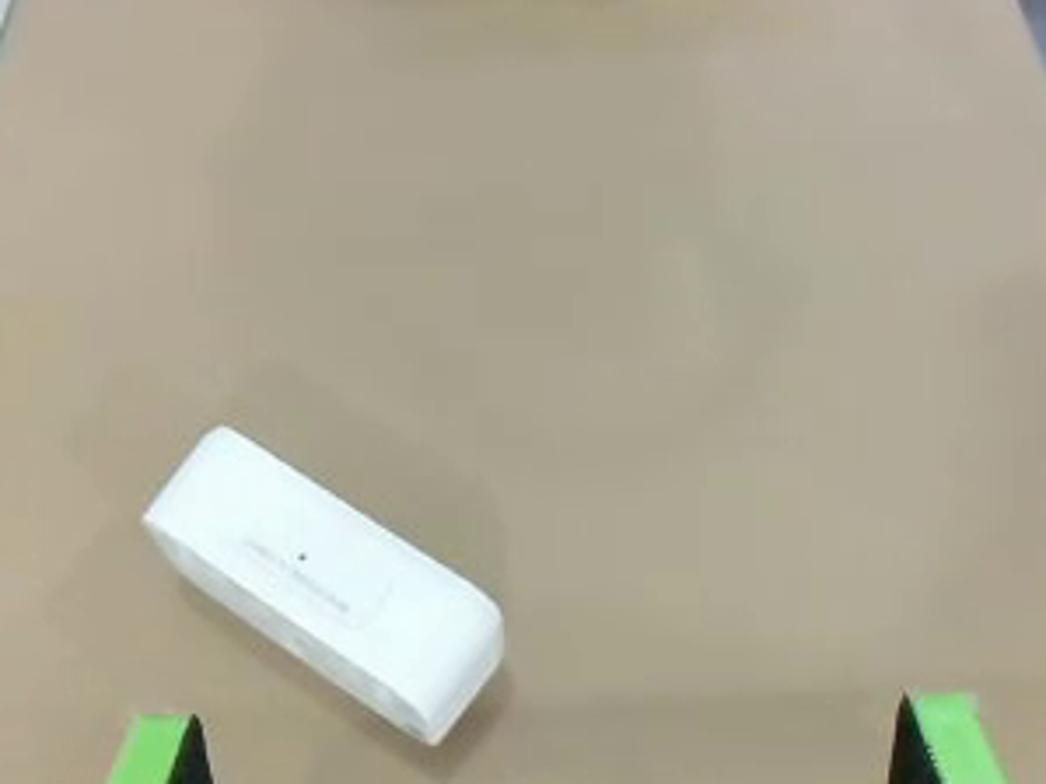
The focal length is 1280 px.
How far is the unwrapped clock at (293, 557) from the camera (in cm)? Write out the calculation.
Real size ≈ 13.8 cm
Edges: (172, 472), (481, 689)
Size in pixels = √((481 − 172)² + (689 − 472)²) = 378 px
Depth = focal length × real size / size in pixels = 1280 × 13.8 / 378 = 46.7 cm
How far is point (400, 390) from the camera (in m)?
0.564
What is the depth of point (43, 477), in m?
0.537
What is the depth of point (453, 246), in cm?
60.7
